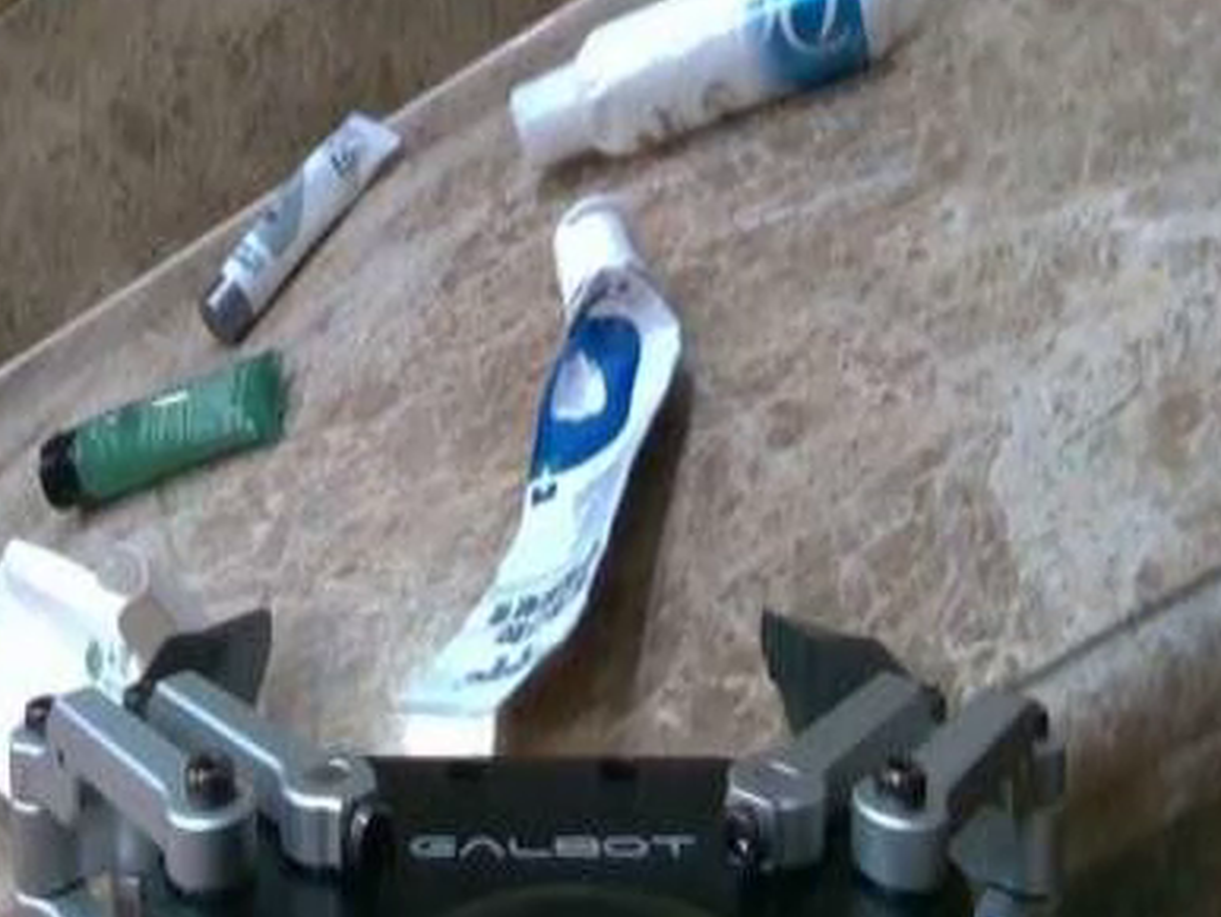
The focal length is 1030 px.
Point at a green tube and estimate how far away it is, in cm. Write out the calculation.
Position in the image: (166, 434)
Edges: (43, 481), (285, 389)
Apparent size = √((285 − 43)² + (481 − 389)²) = 259 px
Physical size ≈ 10.1 cm
Distance from the camera = focal length × physical size ÷ apparent size = 1030 × 10.1 ÷ 259 = 40.2 cm
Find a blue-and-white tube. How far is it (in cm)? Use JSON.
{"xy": [567, 469], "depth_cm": 30.3}
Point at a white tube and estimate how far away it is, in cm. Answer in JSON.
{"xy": [694, 55], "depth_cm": 37.7}
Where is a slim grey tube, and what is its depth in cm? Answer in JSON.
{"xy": [302, 226], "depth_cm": 47.2}
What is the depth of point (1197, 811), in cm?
21.0
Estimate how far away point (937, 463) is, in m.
0.25
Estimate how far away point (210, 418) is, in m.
0.40
